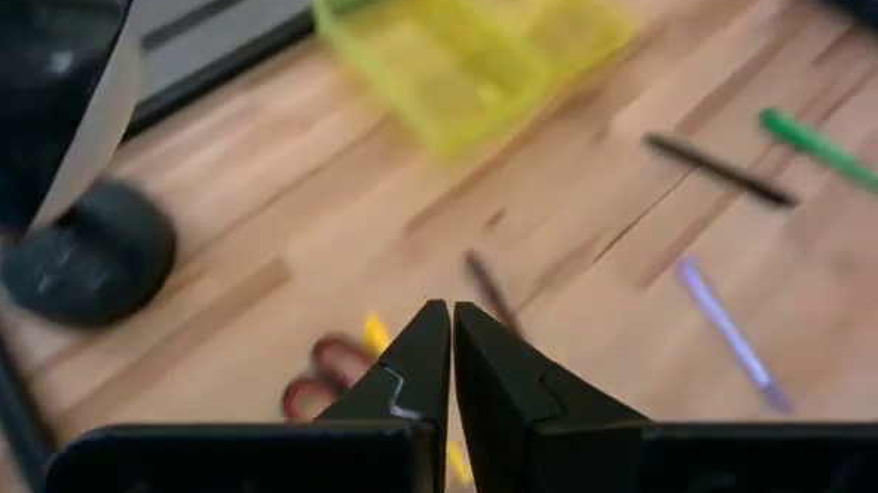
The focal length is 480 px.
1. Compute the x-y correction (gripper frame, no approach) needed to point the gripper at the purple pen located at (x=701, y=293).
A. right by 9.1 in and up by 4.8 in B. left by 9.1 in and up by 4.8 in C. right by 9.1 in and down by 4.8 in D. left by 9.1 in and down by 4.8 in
C
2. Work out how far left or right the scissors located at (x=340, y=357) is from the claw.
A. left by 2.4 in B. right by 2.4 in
A
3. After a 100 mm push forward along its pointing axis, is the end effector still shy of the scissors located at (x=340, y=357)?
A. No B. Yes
B
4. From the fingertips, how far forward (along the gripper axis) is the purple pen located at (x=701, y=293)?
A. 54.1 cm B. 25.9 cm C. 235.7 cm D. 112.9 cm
B
